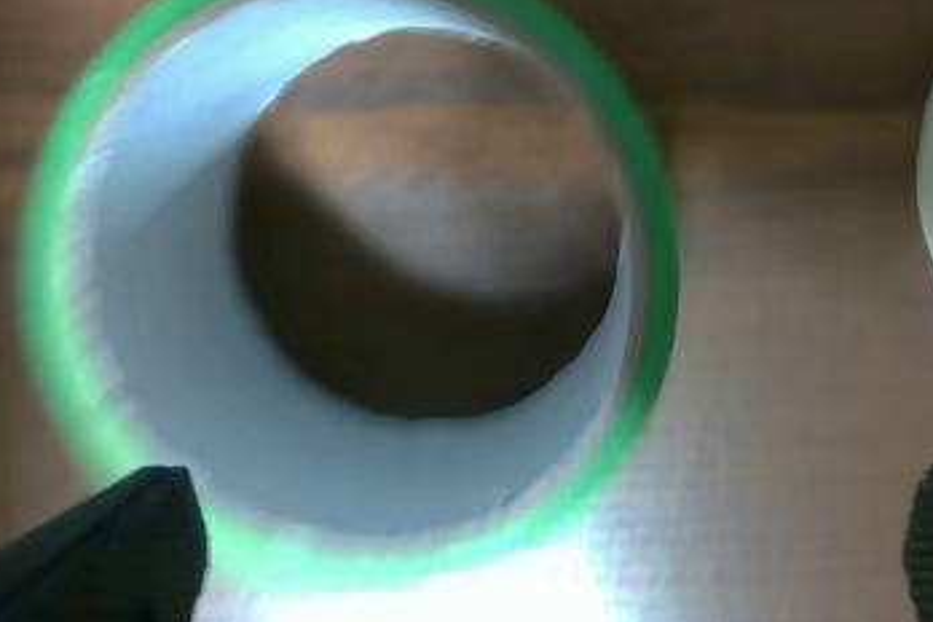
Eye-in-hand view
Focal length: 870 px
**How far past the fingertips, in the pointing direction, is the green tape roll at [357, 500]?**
~1.2 inches

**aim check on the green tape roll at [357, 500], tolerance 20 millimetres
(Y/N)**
N

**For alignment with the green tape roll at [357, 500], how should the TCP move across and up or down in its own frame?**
left: 1.2 inches and down: 1.0 inches

